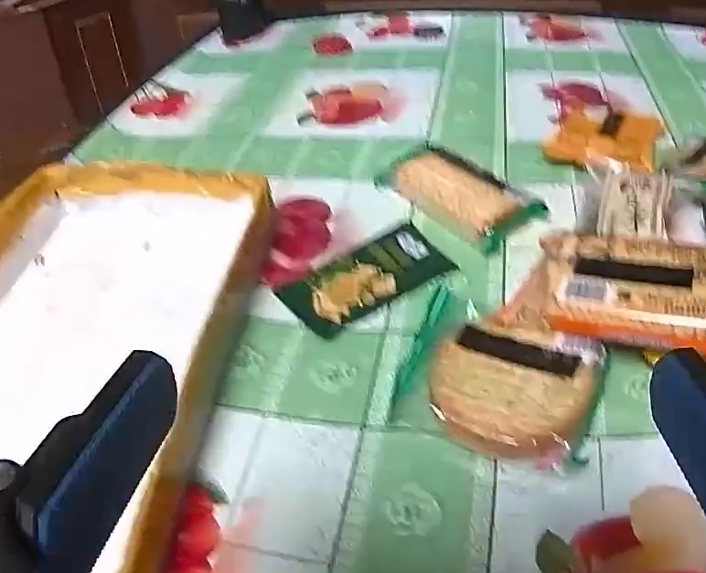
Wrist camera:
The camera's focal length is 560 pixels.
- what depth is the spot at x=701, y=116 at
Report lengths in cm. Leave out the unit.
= 38
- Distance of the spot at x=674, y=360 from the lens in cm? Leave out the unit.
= 9
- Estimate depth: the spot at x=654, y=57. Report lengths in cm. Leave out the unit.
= 46
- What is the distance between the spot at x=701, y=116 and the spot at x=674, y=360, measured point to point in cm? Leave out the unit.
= 39
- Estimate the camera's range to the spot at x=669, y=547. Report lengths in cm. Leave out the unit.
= 18
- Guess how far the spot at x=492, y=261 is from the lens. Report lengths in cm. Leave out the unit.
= 30
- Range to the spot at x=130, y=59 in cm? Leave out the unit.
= 143
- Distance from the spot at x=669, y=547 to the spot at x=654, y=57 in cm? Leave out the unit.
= 47
